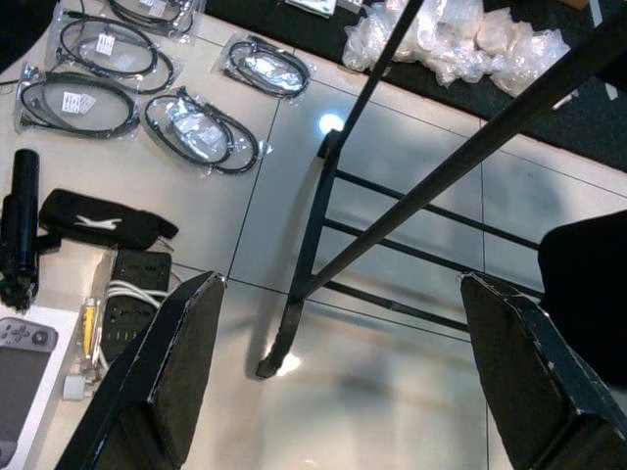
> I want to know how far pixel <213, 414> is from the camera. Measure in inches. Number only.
25
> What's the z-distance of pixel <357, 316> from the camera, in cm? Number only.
78
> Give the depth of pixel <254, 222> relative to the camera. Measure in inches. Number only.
31
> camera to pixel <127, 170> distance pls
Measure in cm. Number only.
74
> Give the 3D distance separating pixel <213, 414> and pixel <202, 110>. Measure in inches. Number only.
23
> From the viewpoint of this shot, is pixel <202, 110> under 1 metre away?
yep
